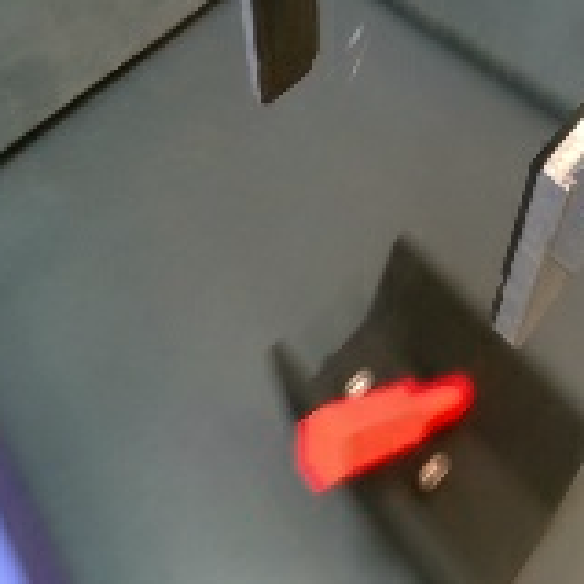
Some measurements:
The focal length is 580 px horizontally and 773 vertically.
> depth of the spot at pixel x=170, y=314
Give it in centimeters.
Approximately 34.9 centimeters.
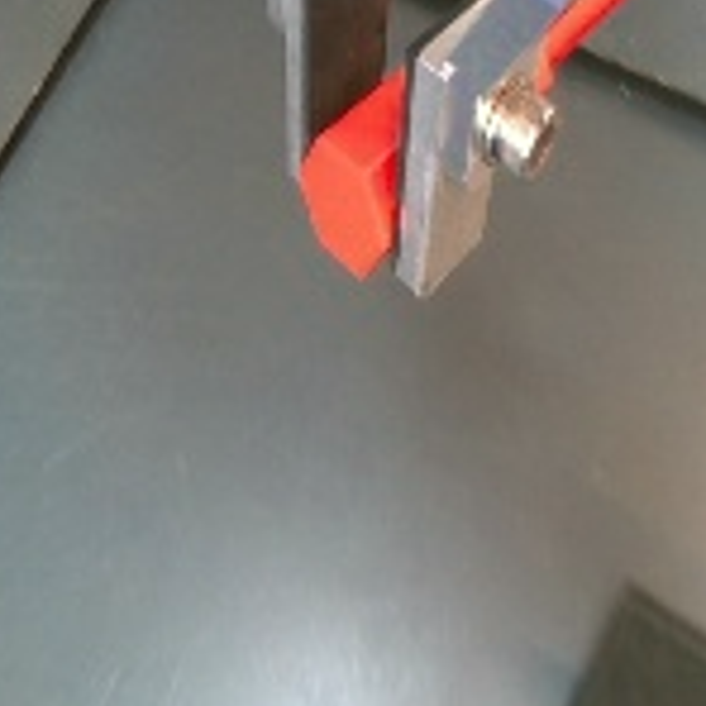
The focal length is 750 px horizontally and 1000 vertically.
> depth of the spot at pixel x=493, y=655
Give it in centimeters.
Approximately 23.8 centimeters.
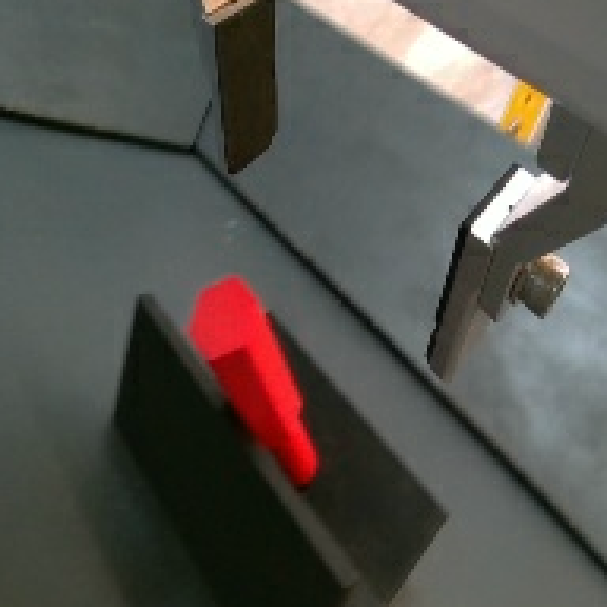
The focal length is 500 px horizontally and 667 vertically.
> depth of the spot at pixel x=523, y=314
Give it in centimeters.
Approximately 37.8 centimeters.
